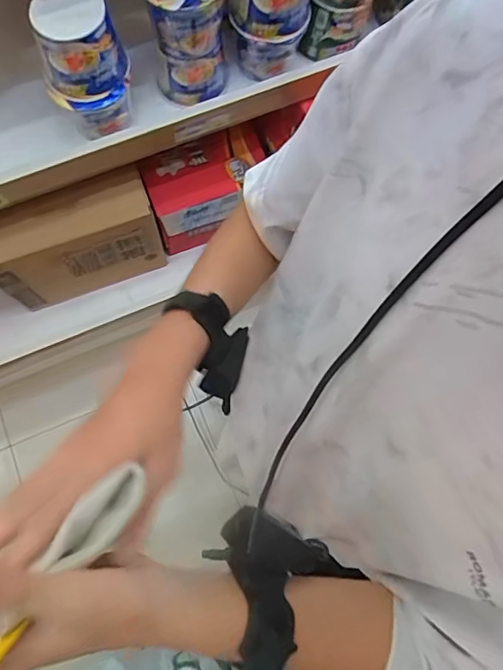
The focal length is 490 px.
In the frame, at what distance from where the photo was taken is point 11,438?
158.9 centimetres

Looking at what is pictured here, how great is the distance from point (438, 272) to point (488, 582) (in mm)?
164

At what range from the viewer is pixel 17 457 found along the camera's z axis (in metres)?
1.564

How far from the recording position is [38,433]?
5.232 feet

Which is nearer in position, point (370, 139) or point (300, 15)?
point (370, 139)

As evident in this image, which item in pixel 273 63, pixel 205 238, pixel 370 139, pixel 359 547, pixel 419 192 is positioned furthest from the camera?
pixel 205 238

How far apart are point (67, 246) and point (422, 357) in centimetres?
80.7

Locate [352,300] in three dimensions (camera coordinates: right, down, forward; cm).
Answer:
(6.6, -2.3, 32.6)

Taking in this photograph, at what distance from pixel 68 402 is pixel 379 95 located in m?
1.626

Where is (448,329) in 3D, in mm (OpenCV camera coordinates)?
(99, -3, 255)

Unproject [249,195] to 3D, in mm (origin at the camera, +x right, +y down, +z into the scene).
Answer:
(-2, -129, 446)

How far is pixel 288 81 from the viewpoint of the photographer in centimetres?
83.3

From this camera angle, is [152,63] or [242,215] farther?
[152,63]

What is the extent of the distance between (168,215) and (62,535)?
81.9 cm

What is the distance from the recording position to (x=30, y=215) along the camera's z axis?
89.3 cm

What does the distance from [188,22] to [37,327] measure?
30.04 inches

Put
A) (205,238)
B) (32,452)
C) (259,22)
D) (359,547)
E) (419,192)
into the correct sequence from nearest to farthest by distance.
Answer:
(419,192), (359,547), (259,22), (205,238), (32,452)

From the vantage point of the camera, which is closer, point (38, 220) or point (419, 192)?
point (419, 192)

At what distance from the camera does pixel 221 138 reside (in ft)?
3.317

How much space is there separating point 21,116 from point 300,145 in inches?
27.38

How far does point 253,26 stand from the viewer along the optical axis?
2.456 feet

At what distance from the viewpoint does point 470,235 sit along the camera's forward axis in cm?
23.8

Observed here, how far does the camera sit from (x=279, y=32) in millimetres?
758
